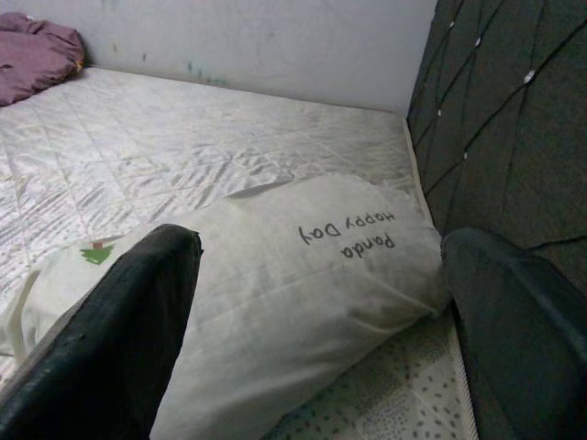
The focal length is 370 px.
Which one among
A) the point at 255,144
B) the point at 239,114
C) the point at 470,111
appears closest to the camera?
the point at 470,111

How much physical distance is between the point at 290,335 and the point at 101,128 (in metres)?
0.917

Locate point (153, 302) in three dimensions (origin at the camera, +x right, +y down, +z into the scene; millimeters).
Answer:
(-27, 16, 71)

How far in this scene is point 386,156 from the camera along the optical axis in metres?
1.061

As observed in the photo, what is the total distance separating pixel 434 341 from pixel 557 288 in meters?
0.550

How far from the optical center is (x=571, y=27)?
43.0cm

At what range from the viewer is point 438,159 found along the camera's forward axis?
83.1 centimetres

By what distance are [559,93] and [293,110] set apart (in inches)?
36.98

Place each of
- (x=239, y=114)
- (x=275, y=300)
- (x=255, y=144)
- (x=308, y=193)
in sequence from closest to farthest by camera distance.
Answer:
(x=275, y=300) < (x=308, y=193) < (x=255, y=144) < (x=239, y=114)

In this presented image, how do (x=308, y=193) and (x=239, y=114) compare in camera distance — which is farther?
(x=239, y=114)

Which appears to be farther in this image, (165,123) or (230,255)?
(165,123)

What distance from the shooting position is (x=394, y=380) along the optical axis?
1.670 ft

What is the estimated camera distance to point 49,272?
1.494ft

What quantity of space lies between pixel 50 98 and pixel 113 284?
138.5 cm

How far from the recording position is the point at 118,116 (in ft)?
3.653

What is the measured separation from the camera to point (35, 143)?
943 millimetres

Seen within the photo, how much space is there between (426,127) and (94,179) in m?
0.826

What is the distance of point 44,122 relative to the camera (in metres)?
1.042

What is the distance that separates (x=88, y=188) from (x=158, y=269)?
0.847 metres

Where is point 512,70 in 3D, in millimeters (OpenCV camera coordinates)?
(319, -217, 551)

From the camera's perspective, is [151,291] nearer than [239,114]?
Yes

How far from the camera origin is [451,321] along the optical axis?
594mm

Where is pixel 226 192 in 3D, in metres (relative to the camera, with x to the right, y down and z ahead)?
(-0.156, -0.055, 0.845)
